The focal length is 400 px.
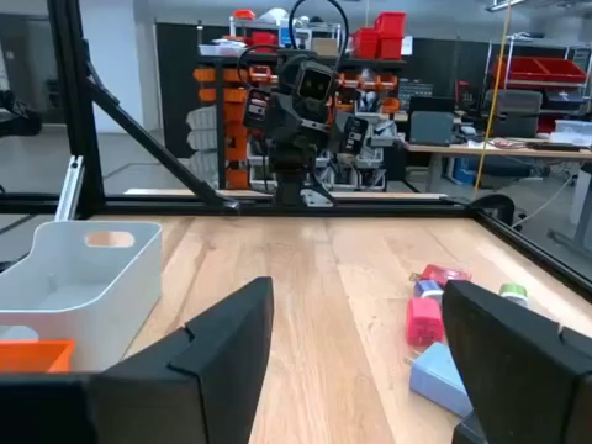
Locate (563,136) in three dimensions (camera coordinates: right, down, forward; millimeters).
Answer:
(1761, -566, 2509)

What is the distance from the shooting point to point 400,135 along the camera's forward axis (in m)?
2.362

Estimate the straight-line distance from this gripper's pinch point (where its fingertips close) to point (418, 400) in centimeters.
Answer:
26.1

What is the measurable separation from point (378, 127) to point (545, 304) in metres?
1.897

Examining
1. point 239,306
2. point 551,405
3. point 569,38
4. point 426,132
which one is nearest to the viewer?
point 551,405

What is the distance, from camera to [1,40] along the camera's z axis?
4.517 metres

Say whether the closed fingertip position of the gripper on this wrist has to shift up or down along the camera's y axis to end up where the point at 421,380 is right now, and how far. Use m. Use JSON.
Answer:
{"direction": "down", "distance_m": 0.112}

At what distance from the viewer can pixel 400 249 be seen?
2.015 feet

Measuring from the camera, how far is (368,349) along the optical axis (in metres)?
0.381

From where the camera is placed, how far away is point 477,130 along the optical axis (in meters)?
2.742

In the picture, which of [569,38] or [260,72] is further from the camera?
[569,38]

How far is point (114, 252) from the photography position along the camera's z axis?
474 millimetres

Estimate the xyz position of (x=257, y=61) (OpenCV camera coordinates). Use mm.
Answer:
(-223, -939, 2332)

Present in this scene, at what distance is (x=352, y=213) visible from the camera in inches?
29.80

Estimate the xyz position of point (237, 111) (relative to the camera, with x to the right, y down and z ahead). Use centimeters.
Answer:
(-37.8, -72.1, 262.3)

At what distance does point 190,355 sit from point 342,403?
28.7cm

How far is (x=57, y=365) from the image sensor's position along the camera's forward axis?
27.8cm

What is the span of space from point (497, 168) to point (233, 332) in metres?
2.994

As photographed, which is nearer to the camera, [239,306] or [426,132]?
[239,306]

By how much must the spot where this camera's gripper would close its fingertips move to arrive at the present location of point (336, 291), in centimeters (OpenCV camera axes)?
(3.3, 6.7, 37.8)

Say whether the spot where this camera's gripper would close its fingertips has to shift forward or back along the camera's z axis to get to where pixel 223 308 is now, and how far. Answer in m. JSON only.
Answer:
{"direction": "back", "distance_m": 0.025}

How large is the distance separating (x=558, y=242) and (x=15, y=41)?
5.717 meters

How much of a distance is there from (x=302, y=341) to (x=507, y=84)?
3.830 metres

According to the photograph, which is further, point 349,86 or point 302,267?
point 349,86

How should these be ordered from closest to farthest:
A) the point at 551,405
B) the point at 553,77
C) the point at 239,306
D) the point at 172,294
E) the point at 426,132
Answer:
the point at 551,405, the point at 239,306, the point at 172,294, the point at 426,132, the point at 553,77

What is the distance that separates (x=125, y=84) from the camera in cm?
499.8

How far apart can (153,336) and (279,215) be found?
38.7cm
